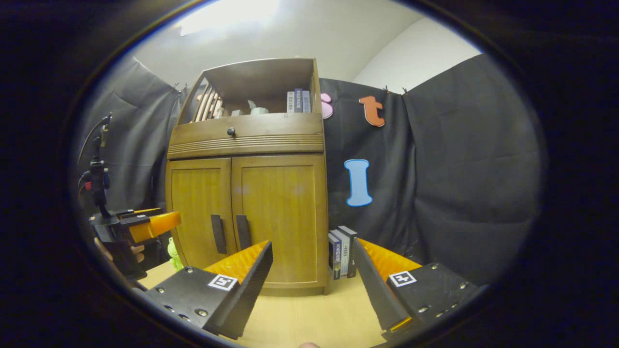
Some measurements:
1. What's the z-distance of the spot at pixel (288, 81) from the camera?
about 742 mm
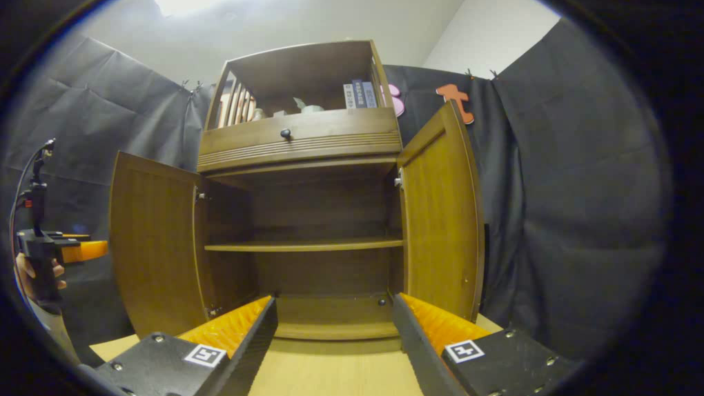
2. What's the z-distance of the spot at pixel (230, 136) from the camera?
about 528 mm
